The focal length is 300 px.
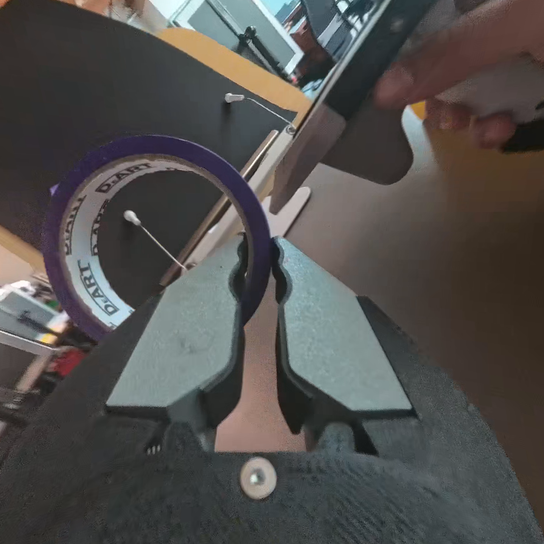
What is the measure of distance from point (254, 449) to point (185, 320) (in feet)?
0.607

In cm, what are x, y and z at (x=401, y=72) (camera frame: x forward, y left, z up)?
(13.4, -5.6, 8.8)

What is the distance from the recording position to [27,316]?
1.587 metres

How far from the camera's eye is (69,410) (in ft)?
0.206

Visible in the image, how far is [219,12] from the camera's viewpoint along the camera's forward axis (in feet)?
2.557

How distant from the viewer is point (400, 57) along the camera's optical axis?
5.37 inches

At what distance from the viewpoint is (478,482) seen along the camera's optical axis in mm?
55

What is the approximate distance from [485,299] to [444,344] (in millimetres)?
35

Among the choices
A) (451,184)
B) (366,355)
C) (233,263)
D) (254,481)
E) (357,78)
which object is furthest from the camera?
(451,184)

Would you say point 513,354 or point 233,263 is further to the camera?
point 513,354

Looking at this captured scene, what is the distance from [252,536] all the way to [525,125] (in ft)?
0.703

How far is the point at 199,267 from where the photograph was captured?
10.7 centimetres

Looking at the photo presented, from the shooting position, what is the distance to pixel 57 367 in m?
3.159

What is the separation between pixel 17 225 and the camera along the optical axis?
29.1 centimetres

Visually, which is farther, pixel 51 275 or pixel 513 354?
pixel 513 354

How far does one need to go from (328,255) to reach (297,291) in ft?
0.716

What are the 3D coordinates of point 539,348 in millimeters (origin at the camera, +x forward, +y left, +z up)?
(149, -124, -36)
